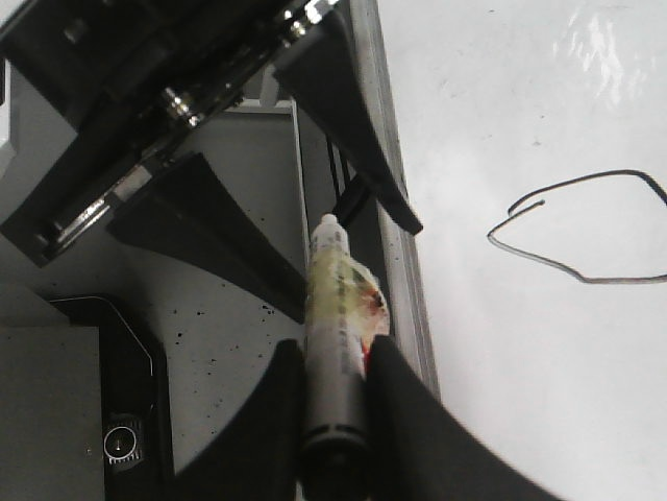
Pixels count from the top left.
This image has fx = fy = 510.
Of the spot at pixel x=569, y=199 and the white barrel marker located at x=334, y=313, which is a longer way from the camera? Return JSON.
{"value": "spot at pixel x=569, y=199"}

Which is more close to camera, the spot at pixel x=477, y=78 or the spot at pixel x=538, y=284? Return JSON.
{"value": "spot at pixel x=538, y=284"}

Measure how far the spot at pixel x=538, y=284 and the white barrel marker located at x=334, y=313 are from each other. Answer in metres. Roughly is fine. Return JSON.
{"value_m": 0.16}

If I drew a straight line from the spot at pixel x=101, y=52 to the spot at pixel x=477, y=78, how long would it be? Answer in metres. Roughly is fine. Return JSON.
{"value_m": 0.21}

